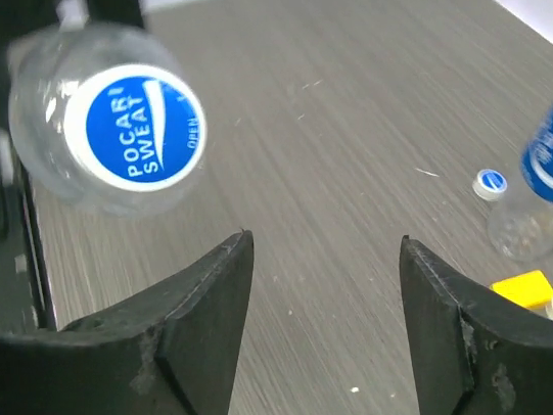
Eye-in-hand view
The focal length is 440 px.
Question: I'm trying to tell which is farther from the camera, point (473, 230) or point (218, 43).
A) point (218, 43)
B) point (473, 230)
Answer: A

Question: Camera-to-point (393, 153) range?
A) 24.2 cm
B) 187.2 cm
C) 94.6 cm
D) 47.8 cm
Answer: D

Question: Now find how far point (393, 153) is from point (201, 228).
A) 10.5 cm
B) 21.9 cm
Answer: B

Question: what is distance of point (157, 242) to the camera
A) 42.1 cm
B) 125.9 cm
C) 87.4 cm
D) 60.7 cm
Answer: A

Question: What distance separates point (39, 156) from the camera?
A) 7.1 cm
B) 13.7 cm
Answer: B

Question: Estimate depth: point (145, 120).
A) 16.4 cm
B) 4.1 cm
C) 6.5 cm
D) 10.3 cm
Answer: D

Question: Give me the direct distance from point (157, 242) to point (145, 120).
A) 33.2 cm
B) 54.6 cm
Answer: A

